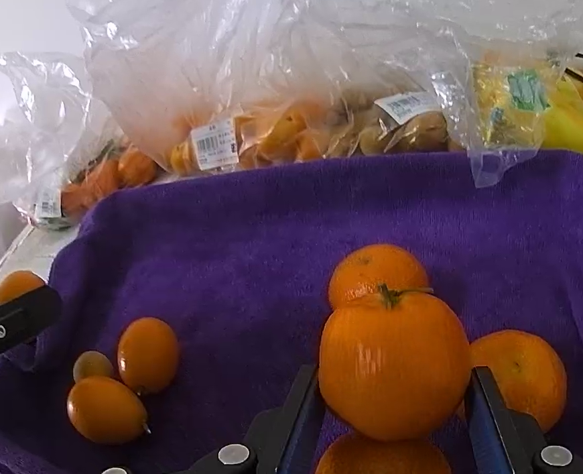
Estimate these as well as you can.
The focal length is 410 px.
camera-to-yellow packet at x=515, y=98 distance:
23 cm.
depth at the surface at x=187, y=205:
28 cm.
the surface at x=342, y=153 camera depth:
29 cm.
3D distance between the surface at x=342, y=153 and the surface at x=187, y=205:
11 cm.
